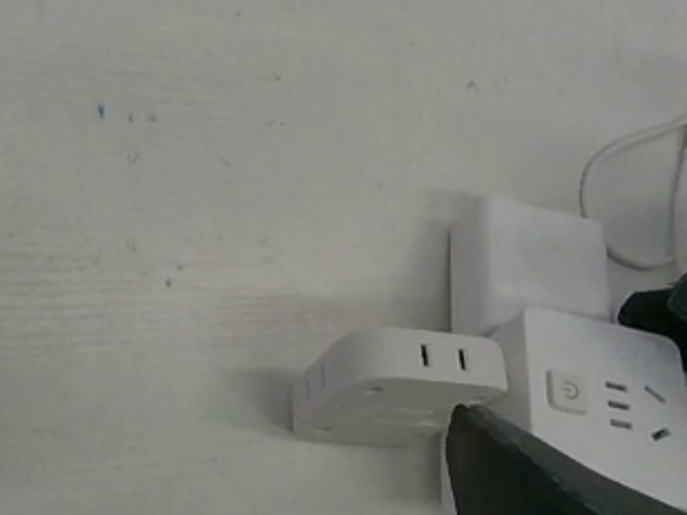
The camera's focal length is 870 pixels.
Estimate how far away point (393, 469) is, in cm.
32.0
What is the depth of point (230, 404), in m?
0.30
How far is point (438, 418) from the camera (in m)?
0.29
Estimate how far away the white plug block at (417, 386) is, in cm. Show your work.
Real size: about 6.9 cm
Endpoints: (295, 386), (505, 386)
Size in the image = 505 - 295 = 210 px
Distance from the camera = focal length * real size / size in the image = 870 * 6.9 / 210 = 28.6 cm
